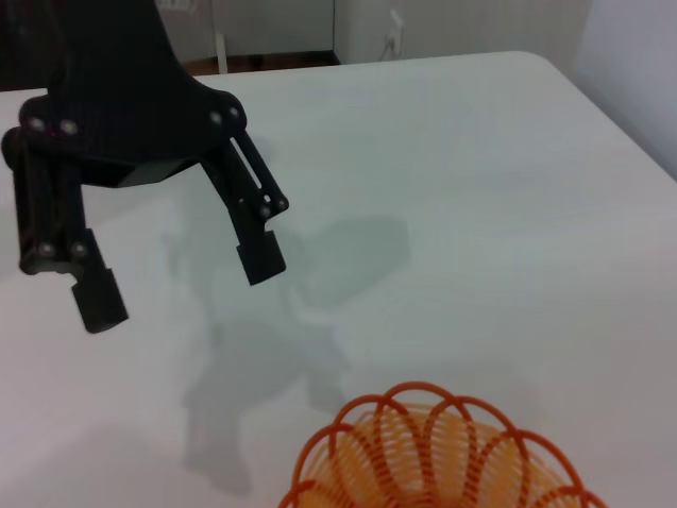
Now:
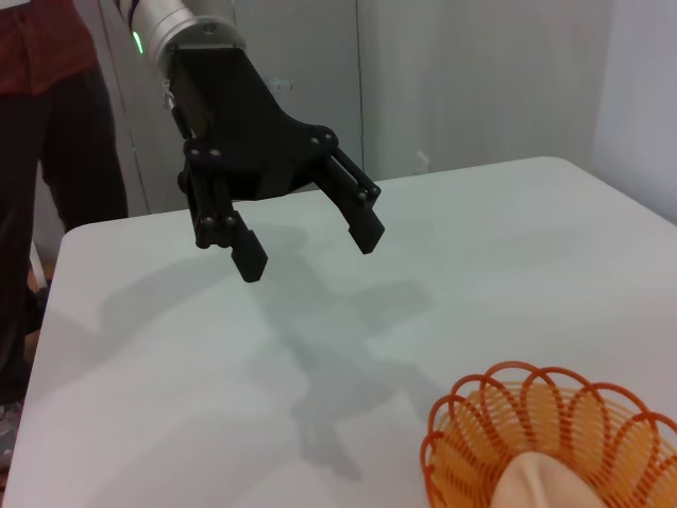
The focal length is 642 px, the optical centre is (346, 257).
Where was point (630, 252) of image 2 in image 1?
[600, 201]
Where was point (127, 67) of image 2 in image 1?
out of view
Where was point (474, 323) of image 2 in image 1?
[398, 284]
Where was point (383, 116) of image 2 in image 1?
out of view
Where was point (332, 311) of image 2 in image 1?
[227, 249]
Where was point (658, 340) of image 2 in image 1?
[610, 329]
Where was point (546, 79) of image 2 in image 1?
out of view
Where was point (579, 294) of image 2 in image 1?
[530, 255]
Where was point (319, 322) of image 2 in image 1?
[208, 263]
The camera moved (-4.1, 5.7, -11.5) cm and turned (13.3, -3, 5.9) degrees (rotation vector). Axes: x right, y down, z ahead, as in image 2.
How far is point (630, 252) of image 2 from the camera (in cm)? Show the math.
Same point in image 1: (600, 201)
Lens distortion: small
With the camera's turn undone = (600, 201) rotated by (-13.3, 3, -5.9) degrees = (641, 323)
Shift in y = 323 - 252 = 71 px
Pixels from centre = 323 - 257 = 66 px
Depth = (focal length * move down - pixels from centre * move ahead) / shift = (642 * 5.7 - 66 * (-11.5)) / 71 = (3659.4 - (-759)) / 71 = 4418.4 / 71 = 62.2 cm
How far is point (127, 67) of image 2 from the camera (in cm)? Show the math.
Same point in image 1: out of view, so can't triangulate
Estimated depth ≈ 172.8 cm
